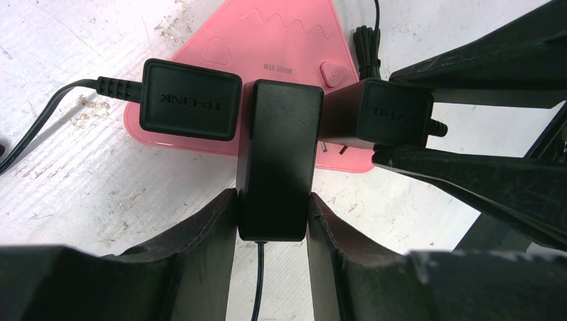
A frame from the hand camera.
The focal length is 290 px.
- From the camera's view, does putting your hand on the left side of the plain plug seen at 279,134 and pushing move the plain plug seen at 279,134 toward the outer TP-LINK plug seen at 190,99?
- no
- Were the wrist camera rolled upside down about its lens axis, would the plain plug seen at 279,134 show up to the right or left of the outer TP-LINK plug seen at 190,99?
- left
